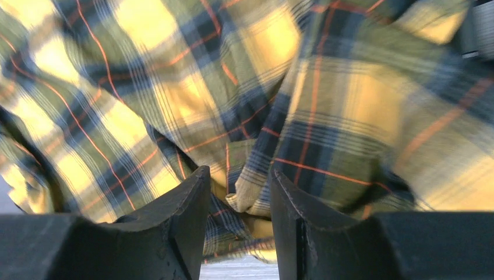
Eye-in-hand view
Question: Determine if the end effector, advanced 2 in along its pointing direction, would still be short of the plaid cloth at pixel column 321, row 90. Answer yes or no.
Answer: yes

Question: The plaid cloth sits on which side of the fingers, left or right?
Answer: right

